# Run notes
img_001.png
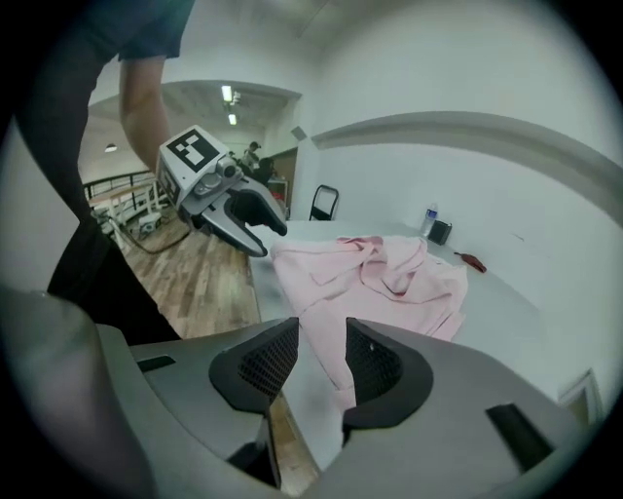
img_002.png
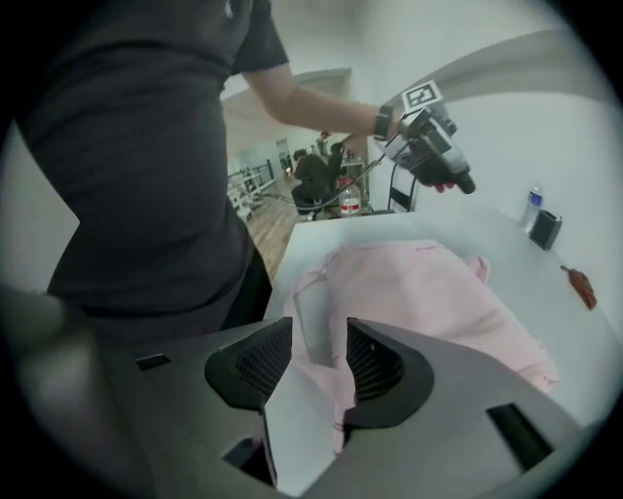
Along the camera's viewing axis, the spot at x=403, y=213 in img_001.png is 927 mm out.
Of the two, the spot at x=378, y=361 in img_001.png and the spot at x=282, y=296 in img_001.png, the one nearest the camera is the spot at x=378, y=361 in img_001.png.
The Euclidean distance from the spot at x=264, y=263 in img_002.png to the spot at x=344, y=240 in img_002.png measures 1363 mm.
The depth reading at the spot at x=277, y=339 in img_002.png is 81 mm.
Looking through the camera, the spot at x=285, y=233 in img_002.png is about 2078 mm away.
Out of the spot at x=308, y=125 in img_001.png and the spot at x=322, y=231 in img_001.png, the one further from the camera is the spot at x=308, y=125 in img_001.png.
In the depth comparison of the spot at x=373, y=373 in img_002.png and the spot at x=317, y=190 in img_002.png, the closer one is the spot at x=373, y=373 in img_002.png.
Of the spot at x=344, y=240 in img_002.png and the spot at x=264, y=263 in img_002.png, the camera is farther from the spot at x=264, y=263 in img_002.png.
